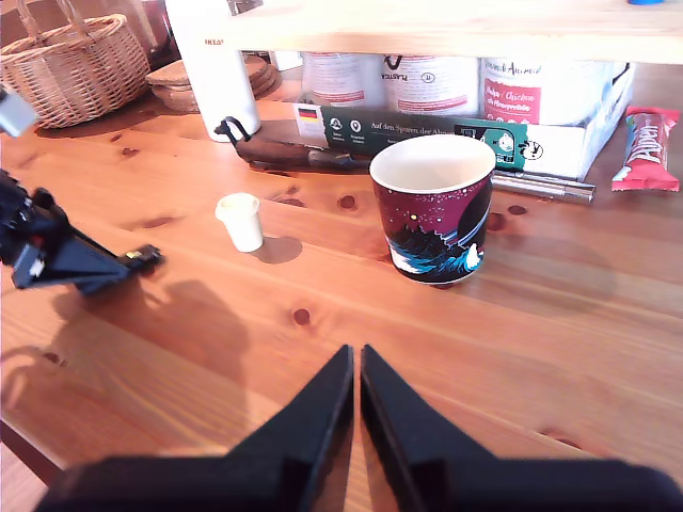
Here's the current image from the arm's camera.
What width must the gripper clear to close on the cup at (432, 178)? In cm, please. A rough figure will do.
7 centimeters or so.
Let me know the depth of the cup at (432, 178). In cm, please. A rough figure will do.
Approximately 36 centimeters.
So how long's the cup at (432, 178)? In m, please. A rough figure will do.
It's 0.11 meters long.
